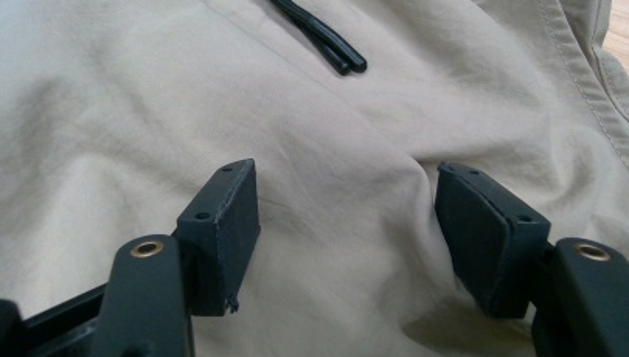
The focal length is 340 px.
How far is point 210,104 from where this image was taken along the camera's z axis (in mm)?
145

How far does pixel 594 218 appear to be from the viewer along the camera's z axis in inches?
4.30

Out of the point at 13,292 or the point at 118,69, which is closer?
the point at 13,292

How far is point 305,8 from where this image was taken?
0.17 metres

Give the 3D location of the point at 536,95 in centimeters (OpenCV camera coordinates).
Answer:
(9.6, -3.6, 14.3)

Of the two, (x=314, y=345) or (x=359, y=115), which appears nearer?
(x=314, y=345)

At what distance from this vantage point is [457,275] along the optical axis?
0.299ft

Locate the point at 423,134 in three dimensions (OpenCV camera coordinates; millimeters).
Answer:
(43, -17, 132)

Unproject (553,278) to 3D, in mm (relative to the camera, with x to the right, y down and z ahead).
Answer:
(47, 20, 65)

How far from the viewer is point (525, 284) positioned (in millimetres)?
73

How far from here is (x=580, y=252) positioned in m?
0.07

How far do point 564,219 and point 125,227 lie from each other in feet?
0.49

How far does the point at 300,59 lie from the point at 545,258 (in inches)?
5.12

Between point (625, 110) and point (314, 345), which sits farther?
point (625, 110)

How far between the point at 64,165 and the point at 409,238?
13.3cm

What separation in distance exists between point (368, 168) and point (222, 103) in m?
0.07

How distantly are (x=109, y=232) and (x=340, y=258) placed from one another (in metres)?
0.08

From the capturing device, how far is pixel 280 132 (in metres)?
0.13

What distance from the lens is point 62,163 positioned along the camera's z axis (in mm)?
133

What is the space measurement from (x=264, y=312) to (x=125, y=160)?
0.08 m

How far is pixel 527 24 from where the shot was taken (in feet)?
0.55
